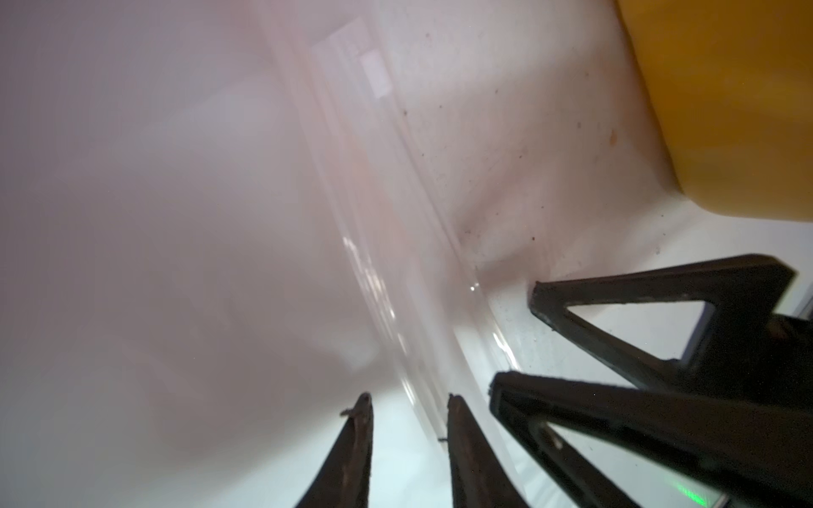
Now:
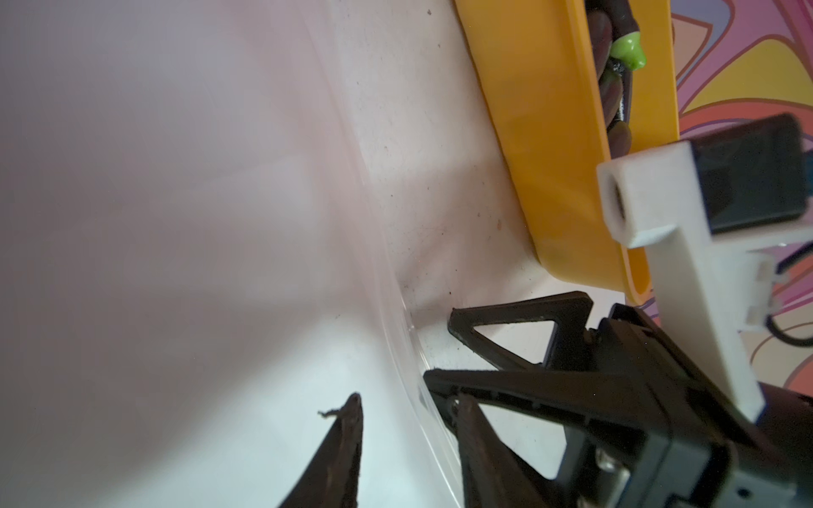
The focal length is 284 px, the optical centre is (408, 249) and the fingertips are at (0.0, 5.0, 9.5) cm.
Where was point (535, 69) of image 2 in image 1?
out of view
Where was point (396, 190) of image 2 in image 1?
[447, 98]
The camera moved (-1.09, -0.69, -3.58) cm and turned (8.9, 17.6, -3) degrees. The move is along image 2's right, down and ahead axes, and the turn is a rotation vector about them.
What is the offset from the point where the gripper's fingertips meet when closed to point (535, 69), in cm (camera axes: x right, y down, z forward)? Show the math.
In image 1: out of view, so can't triangulate
Estimated depth ≈ 15.9 cm
Right of the camera ≈ 7.2 cm
Down from the camera ≈ -9.5 cm
Offset = (right, down, depth) − fingertips = (7.2, -9.5, 15.9) − (0.0, 5.0, 9.5) = (7.2, -14.5, 6.4) cm
Between the fingers? no
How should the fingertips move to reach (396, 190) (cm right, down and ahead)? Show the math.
In image 1: (447, 98)
Lens distortion: small
With the camera's turn undone = (447, 98) rotated by (-8.9, -17.6, 3) degrees = (366, 151)
Parallax in y = 151 − 190 = -39 px
Pixels from centre = 151 − 249 = -98 px
Depth = (focal length × move down − pixels from centre × move ahead) / parallax = (284 × (-0.69) − (-98) × (-3.58)) / (-39) = (-195.96 − 350.84) / (-39) = -546.8 / (-39) = 14.0 cm
Right of the camera ≈ -0.6 cm
Down from the camera ≈ -2.7 cm
Offset = (right, down, depth) − fingertips = (-0.6, -2.7, 14.0) − (0.0, 5.0, 9.5) = (-0.6, -7.7, 4.5) cm
Between the fingers? no
